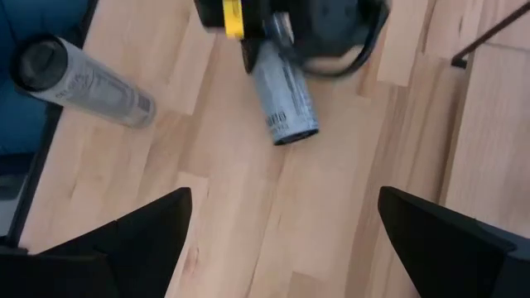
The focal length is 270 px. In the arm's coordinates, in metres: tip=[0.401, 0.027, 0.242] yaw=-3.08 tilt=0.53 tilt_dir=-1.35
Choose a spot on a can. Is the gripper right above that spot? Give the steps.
Can: pixel (283, 98)
Going straight down, the gripper lands at: (288, 195)
Error right in the picture ≈ -0.005 m
Error up in the picture ≈ 0.100 m
Picture right, in the arm's axes = (cos(yaw), sin(yaw)) = (cos(-3.08), sin(-3.08)) = (-0.998, -0.062)
Picture up, in the arm's axes = (-sin(yaw), cos(yaw)) = (0.062, -0.998)
Move = error right * picture right + error up * picture up = -0.005 * (-0.998, -0.062) + 0.100 * (0.062, -0.998) = (0.011, -0.099) m
Target = tip + move = (0.401, 0.027) + (0.011, -0.099) = (0.412, -0.072) m
Length of the move = sqrt(0.011^2 + (-0.099)^2) = 0.100 m
Lined up (within 0.02 m)? 0.100 >= 0.02, so no
